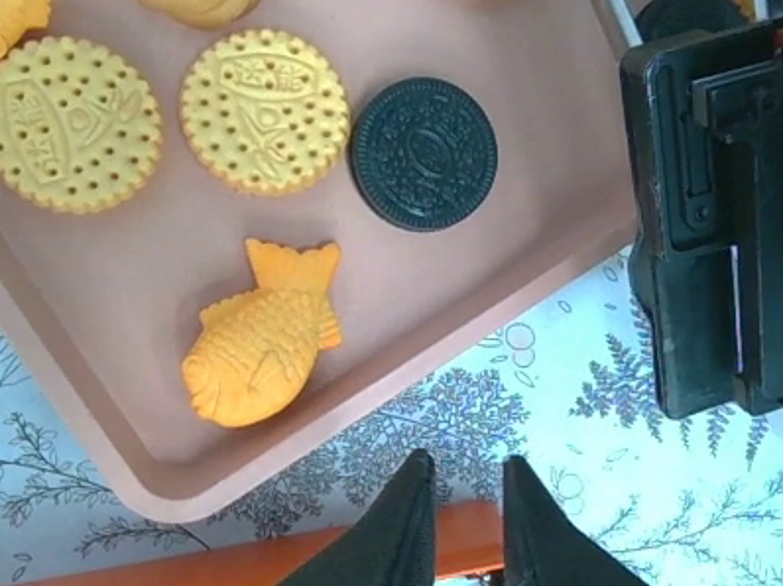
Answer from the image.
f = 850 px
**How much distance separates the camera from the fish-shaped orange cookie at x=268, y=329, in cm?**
24.4

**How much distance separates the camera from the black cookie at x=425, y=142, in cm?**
25.9

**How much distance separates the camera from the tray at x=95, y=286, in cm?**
24.5

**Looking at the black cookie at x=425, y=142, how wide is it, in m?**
0.046

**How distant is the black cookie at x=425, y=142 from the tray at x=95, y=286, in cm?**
10.6

